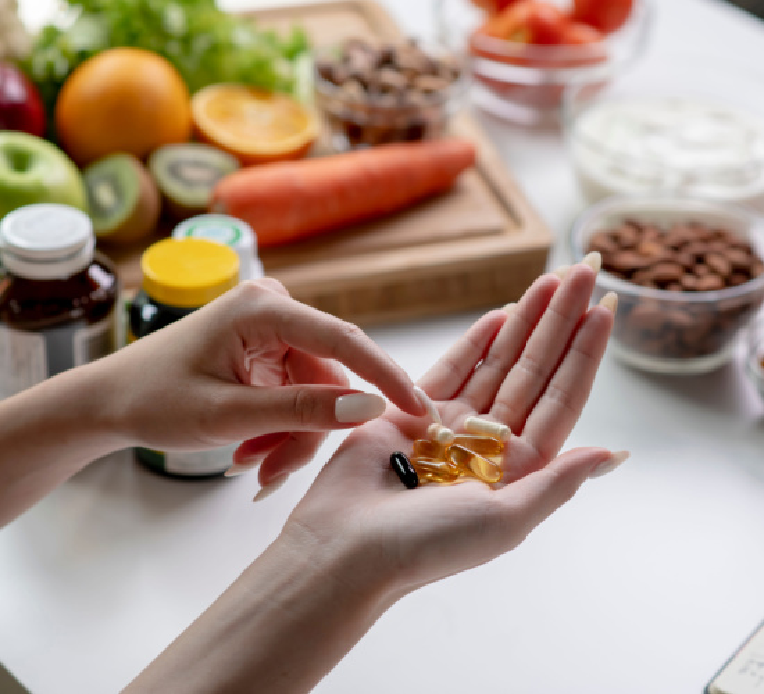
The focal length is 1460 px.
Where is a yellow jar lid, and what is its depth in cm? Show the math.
Position in the image: (188, 271)
Edges: (143, 274), (238, 268)
Span in the image = √((238 − 143)² + (274 − 268)²) = 95 px
Physical span ≈ 4.5 cm
Distance = focal length × physical span / span in the image = 1460 × 4.5 / 95 = 69.2 cm
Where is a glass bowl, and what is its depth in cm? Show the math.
Position in the image: (392, 103)
Edges: (320, 107), (466, 88)
Span in the image = √((466 − 320)² + (107 − 88)²) = 147 px
Physical span ≈ 9.0 cm
Distance = focal length × physical span / span in the image = 1460 × 9.0 / 147 = 89.4 cm
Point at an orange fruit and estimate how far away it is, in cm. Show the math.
Position in the image: (121, 106)
Edges: (56, 121), (188, 90)
Span in the image = √((188 − 56)² + (121 − 90)²) = 136 px
Physical span ≈ 7.9 cm
Distance = focal length × physical span / span in the image = 1460 × 7.9 / 136 = 84.8 cm
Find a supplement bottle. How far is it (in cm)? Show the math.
Position in the image: (167, 306)
Edges: (181, 239), (184, 475)
Span in the image = √((184 − 181)² + (475 − 239)²) = 236 px
Physical span ≈ 11.4 cm
Distance = focal length × physical span / span in the image = 1460 × 11.4 / 236 = 70.5 cm
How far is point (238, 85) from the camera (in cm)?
92.3
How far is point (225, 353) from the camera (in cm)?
63.2
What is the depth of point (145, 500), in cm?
72.4
